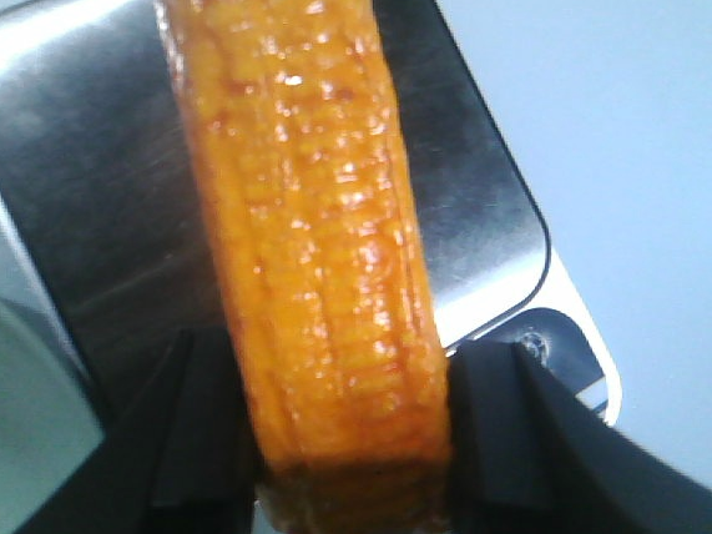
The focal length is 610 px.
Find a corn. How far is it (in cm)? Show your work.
Pixel: (282, 80)
Edges: (217, 268), (416, 226)
Apparent span = √((416 − 217)² + (268 − 226)²) = 203 px
Real span ≈ 3.2 cm
Depth = focal length × real span ÷ apparent span = 610 × 3.2 ÷ 203 = 9.6 cm
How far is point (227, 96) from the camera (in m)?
0.091
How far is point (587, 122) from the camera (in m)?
0.241
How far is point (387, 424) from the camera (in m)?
0.093
